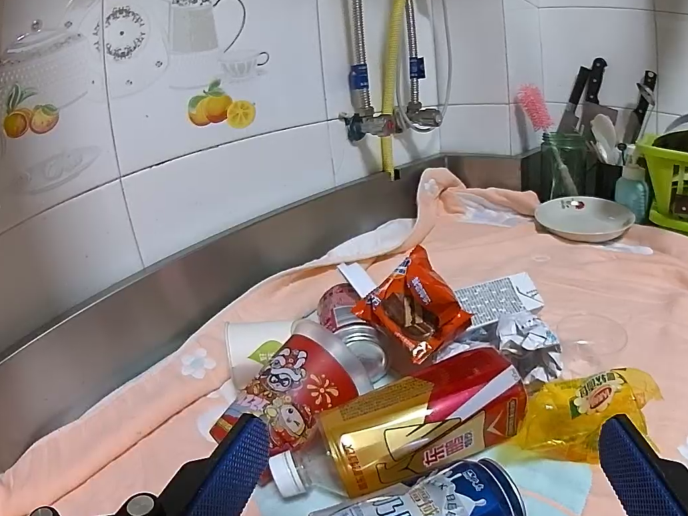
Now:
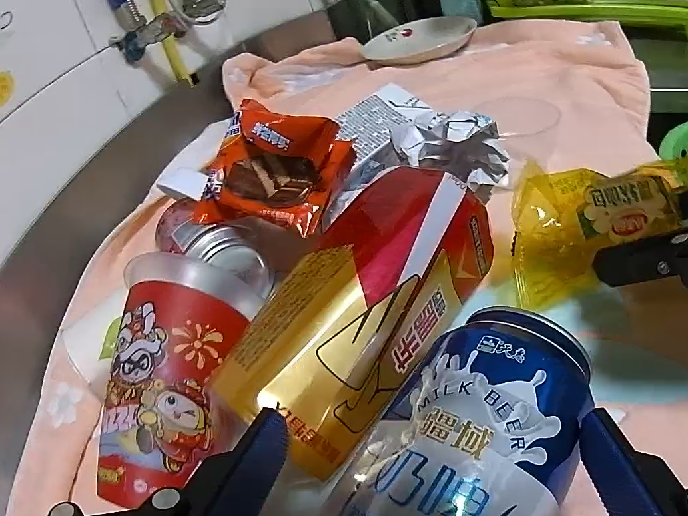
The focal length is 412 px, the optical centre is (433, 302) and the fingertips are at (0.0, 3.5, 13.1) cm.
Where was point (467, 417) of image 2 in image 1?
[433, 498]
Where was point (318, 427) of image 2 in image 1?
[364, 467]
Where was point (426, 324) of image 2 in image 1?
[453, 447]
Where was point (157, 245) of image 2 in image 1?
[320, 308]
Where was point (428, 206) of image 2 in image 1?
[488, 382]
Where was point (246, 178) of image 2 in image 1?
[396, 306]
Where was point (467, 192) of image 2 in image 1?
[517, 383]
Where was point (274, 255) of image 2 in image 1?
[393, 356]
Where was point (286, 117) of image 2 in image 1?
[435, 281]
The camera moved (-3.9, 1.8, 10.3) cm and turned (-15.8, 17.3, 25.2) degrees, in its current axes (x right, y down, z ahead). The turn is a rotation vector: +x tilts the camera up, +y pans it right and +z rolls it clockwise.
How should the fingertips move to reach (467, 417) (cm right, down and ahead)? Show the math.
Same point in image 1: (433, 498)
Lens distortion: too large to triangulate
Depth by eye ≈ 10.6 cm
Right of the camera = (x - centre x) * depth / focal length = (467 - 433) * 10.6 / 412 = 0.9 cm
Down from the camera = (y - centre y) * depth / focal length = (417 - 302) * 10.6 / 412 = 3.0 cm
From the fingertips = (right, down, depth) - fingertips = (0.9, 3.0, 10.6) - (0.0, 3.5, 13.1) = (0.9, -0.5, -2.5) cm
Between the fingers? maybe
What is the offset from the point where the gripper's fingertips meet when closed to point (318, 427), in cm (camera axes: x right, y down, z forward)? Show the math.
Same point in image 1: (364, 467)
Lens distortion: too large to triangulate
Depth by eye ≈ 13.5 cm
Right of the camera ≈ -4.0 cm
Down from the camera ≈ 4.3 cm
From the fingertips = (right, down, depth) - fingertips = (-4.0, 4.3, 13.5) - (0.0, 3.5, 13.1) = (-4.0, 0.8, 0.4) cm
Between the fingers? maybe
